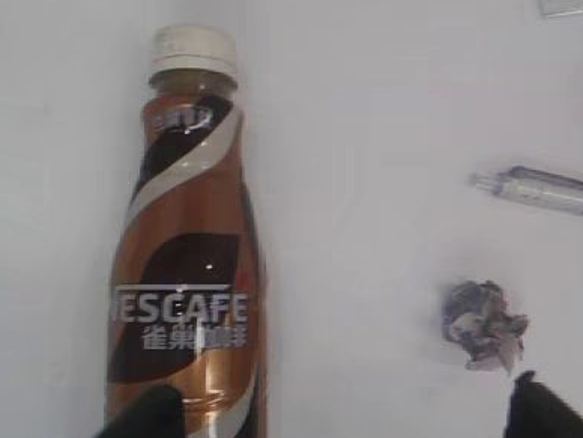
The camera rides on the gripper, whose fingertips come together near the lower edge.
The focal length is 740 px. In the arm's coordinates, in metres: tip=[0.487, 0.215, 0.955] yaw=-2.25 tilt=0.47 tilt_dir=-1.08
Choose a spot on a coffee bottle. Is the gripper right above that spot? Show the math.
Coffee bottle: at (190, 328)
Where the gripper would land: (262, 355)
Error right in the picture ≈ -0.025 m
Error up in the picture ≈ 0.009 m
Picture right, in the arm's axes = (cos(yaw), sin(yaw)) = (cos(-2.25), sin(-2.25)) = (-0.628, -0.778)
Picture up, in the arm's axes = (-sin(yaw), cos(yaw)) = (0.778, -0.628)
Move = error right × picture right + error up × picture up = -0.025 × (-0.628, -0.778) + 0.009 × (0.778, -0.628) = (0.023, 0.014) m
Goal = tip + move = (0.487, 0.215) + (0.023, 0.014) = (0.510, 0.229) m
Length of the move = √(0.023² + 0.014²) = 0.027 m
Lined up (within 0.02 m)? 0.027 ≥ 0.02, so no
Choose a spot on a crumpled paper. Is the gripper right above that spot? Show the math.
Crumpled paper: at (483, 325)
Where the gripper would land: (262, 355)
Error right in the picture ≈ 0.093 m
Error up in the picture ≈ 0.009 m
Picture right, in the arm's axes = (cos(yaw), sin(yaw)) = (cos(-2.25), sin(-2.25)) = (-0.628, -0.778)
Picture up, in the arm's axes = (-sin(yaw), cos(yaw)) = (0.778, -0.628)
Move = error right × picture right + error up × picture up = 0.093 × (-0.628, -0.778) + 0.009 × (0.778, -0.628) = (-0.051, -0.078) m
Goal = tip + move = (0.487, 0.215) + (-0.051, -0.078) = (0.436, 0.137) m
Length of the move = √((-0.051)² + (-0.078)²) = 0.093 m
Lined up (within 0.02 m)? 0.093 ≥ 0.02, so no
